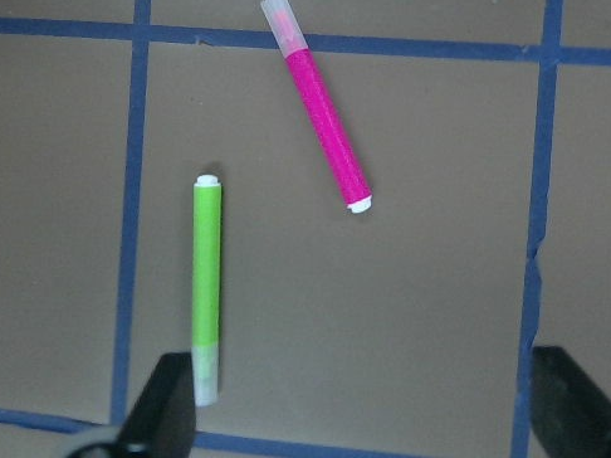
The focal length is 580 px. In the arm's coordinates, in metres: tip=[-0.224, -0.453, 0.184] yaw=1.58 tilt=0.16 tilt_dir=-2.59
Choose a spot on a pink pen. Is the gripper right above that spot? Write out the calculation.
Pink pen: at (333, 140)
Going straight down, the gripper lands at: (363, 261)
Offset right in the image ≈ -0.015 m
Offset up in the image ≈ 0.070 m
Image right, in the arm's axes = (cos(yaw), sin(yaw)) = (cos(1.58), sin(1.58)) = (-0.009, 1.000)
Image up, in the arm's axes = (-sin(yaw), cos(yaw)) = (-1.000, -0.009)
Move = offset right × image right + offset up × image up = -0.015 × (-0.009, 1.000) + 0.070 × (-1.000, -0.009) = (-0.070, -0.016) m
Target = tip + move = (-0.224, -0.453) + (-0.070, -0.016) = (-0.294, -0.469) m
Length of the move = √((-0.070)² + (-0.016)²) = 0.072 m
Lined up (within 0.02 m)? 0.072 ≥ 0.02, so no
